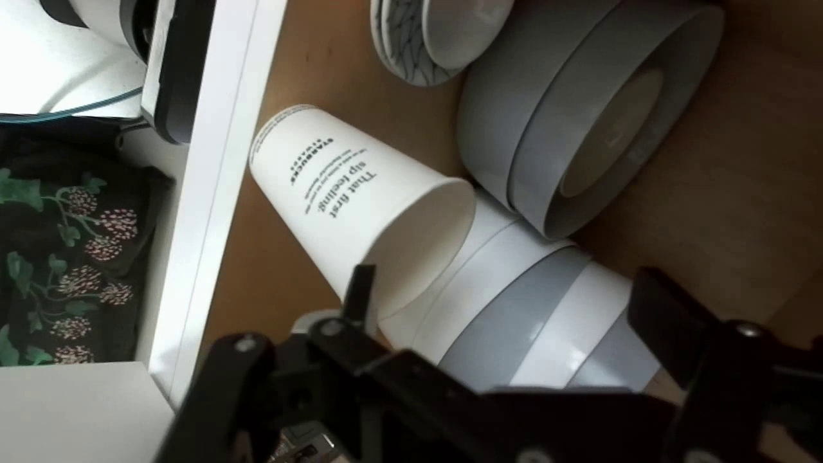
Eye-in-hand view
the white cup at 373,209, width
I need it in cm.
=> Approx. 6.3 centimeters
Okay, and how long is the white cup at 373,209 in cm?
=> Approx. 11.0 centimeters
